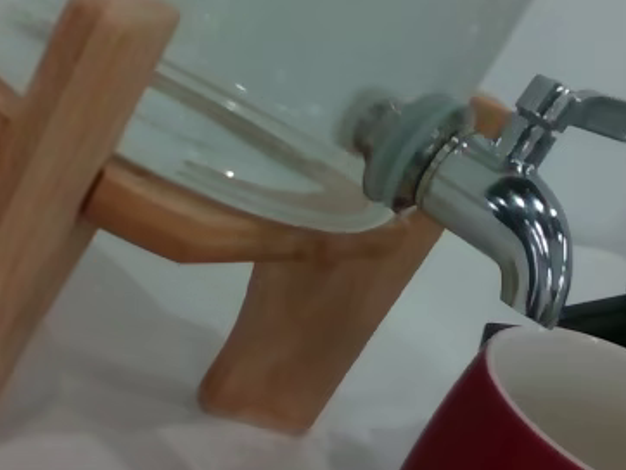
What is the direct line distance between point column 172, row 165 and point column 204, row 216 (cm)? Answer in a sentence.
The vector from point column 172, row 165 to point column 204, row 216 has a length of 1.9 centimetres.
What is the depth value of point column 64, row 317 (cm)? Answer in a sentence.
The distance from the camera to point column 64, row 317 is 36.8 centimetres.
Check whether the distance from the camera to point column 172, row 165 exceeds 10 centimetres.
Yes
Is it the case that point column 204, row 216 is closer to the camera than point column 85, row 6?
No
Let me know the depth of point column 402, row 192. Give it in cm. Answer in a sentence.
Point column 402, row 192 appears at a camera distance of 25.8 centimetres.
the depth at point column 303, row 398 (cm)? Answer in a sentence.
The distance between the lens and point column 303, row 398 is 37.0 centimetres.
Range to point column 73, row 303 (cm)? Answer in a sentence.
The image puts point column 73, row 303 at a depth of 37.9 centimetres.
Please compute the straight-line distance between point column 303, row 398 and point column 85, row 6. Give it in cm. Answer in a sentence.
A straight line from point column 303, row 398 to point column 85, row 6 would be 21.1 centimetres long.
